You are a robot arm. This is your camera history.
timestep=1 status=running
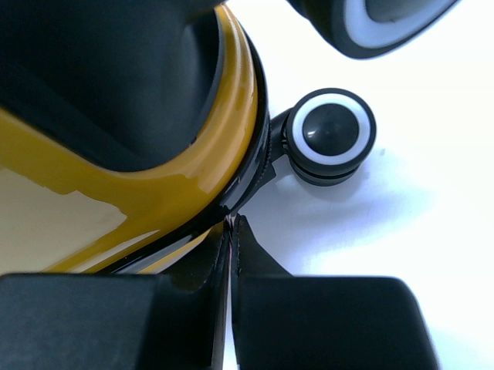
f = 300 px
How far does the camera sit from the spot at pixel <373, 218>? roughly 8.1 inches
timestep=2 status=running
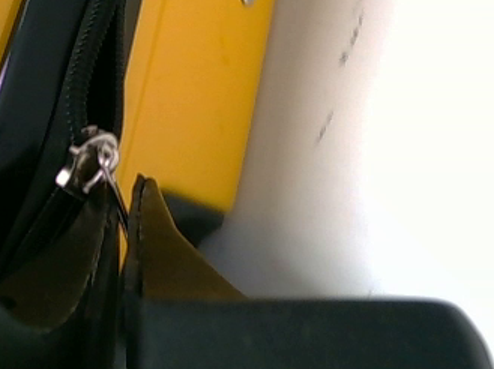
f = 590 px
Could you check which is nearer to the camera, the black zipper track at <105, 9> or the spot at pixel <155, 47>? the black zipper track at <105, 9>
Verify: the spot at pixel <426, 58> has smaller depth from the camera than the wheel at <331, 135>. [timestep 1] no
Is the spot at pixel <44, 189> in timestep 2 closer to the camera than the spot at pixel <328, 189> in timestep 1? yes
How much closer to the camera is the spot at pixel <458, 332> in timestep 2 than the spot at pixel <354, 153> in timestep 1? 5.4 inches
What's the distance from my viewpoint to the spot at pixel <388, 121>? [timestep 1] roughly 8.7 inches
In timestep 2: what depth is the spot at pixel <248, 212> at roughly 9.3 inches
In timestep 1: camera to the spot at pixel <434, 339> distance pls roughly 7.0 inches
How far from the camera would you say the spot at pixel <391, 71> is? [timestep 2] roughly 8.7 inches
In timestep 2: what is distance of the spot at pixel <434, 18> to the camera roughly 8.5 inches
